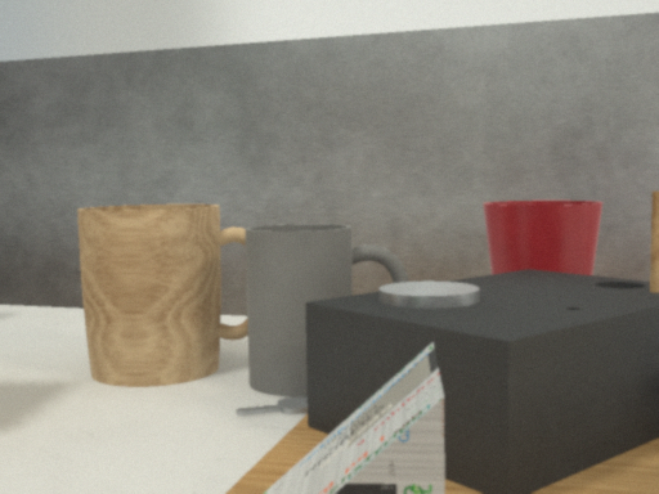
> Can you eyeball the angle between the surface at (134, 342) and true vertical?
3°
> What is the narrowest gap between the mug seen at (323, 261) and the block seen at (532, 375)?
0.030 m
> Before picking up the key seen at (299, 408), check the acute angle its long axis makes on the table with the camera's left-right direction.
18°
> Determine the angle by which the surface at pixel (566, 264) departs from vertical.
7°
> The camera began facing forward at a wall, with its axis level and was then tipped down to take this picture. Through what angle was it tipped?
5°
